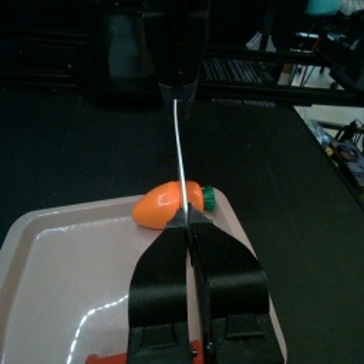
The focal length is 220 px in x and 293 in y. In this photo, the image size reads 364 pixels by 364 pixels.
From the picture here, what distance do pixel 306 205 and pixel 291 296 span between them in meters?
0.105

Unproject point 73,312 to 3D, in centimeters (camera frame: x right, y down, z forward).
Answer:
(-8.9, 7.9, 18.0)

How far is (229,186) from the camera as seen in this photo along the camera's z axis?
282mm

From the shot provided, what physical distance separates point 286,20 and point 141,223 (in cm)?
54.0

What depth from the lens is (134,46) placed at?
1.216 ft

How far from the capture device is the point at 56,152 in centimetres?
28.7

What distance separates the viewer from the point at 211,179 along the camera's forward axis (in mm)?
286

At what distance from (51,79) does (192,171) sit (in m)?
0.290

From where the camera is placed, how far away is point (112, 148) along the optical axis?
0.995ft

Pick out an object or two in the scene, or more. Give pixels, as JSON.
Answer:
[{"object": "carrot", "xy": [174, 203]}]

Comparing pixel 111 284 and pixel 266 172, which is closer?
pixel 111 284

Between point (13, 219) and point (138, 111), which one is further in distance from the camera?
point (138, 111)

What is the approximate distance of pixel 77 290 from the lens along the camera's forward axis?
0.624 feet

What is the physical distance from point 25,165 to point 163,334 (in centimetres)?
27.7

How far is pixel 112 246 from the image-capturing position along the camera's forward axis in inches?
8.55

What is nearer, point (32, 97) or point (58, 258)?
point (58, 258)

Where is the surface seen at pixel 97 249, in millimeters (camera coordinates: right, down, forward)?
(-82, 48, 214)

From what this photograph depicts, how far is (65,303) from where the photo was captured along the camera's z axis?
183 millimetres
